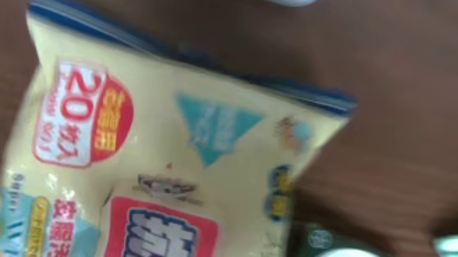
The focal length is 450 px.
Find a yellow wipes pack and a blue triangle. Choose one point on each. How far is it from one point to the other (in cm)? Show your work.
Yellow wipes pack: at (160, 150), depth ~ 16.6 cm
Blue triangle: at (219, 122), depth ~ 17.2 cm
Gap across the image ~ 2.4 cm
Depth gap = 17.2 - 16.6 = 0.6 cm
Distance = sqrt(gap across the image**2 + depth gap**2) = sqrt(2.4**2 + 0.6**2) = 2.5 cm
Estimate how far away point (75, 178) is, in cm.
15.9
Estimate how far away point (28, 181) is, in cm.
15.6
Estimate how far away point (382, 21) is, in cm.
26.6
